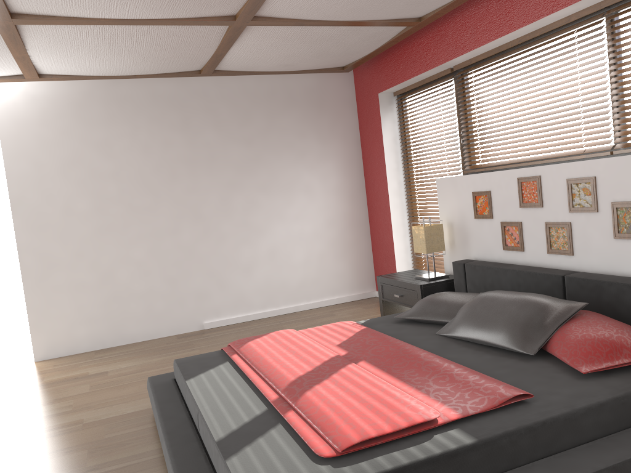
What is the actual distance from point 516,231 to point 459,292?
630 millimetres

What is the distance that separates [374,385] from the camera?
2.28 meters

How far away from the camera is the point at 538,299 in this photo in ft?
8.93

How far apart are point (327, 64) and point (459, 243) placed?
207 cm

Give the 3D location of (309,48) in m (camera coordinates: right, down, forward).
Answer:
(-0.05, -1.48, 4.30)

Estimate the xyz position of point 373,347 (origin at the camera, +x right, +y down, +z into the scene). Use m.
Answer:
(0.31, 0.59, 2.91)

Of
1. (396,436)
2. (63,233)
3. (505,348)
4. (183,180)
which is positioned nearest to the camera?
(396,436)

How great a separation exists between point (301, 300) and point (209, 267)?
40.5 inches

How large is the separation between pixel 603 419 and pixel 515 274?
1.56m

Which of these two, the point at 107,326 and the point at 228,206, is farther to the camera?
the point at 228,206

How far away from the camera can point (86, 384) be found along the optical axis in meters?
3.99

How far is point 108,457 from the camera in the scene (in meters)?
2.72

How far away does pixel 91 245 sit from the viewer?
4.95 metres

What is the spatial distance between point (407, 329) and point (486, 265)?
2.81 ft

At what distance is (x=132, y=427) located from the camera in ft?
10.1

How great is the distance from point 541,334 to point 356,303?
323cm

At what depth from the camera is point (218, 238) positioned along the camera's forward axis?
17.6 feet

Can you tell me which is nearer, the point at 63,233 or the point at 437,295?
the point at 437,295

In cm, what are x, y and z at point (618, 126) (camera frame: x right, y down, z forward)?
(177, -64, 319)

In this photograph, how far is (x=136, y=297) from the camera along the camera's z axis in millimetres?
5101

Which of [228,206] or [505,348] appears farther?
[228,206]

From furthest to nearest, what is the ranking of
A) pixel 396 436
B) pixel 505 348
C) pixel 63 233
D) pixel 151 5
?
pixel 63 233
pixel 151 5
pixel 505 348
pixel 396 436

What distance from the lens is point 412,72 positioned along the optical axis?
4.78 m
